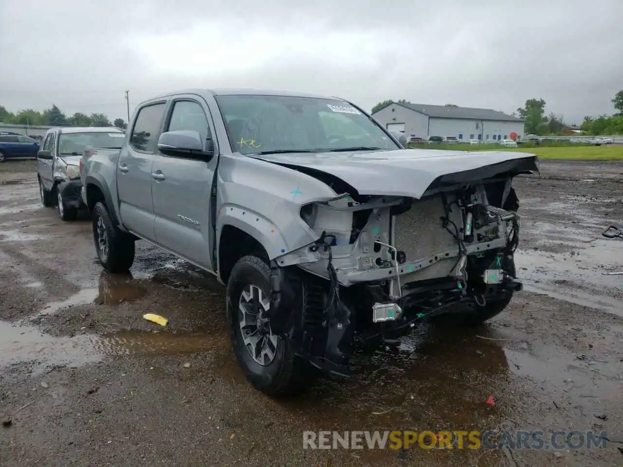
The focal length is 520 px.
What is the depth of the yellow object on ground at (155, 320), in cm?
496.1
